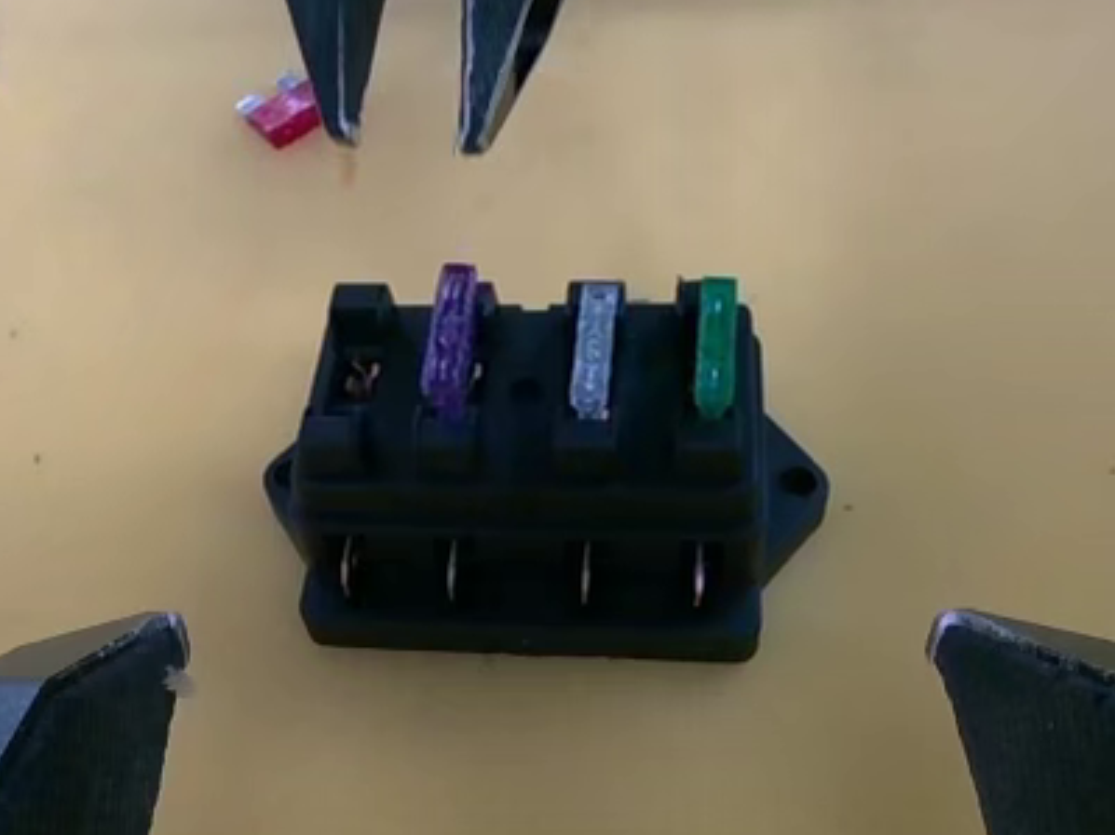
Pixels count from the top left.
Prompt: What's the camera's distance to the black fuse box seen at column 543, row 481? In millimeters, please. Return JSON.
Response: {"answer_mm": 136}

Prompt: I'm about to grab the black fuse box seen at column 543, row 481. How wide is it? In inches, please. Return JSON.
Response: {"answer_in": 2}

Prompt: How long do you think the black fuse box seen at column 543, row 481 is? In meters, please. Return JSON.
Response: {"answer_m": 0.08}

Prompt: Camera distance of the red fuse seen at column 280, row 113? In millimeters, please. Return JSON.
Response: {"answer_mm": 212}

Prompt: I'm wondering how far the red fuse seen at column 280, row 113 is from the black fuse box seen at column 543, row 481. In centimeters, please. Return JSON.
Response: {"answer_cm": 12}

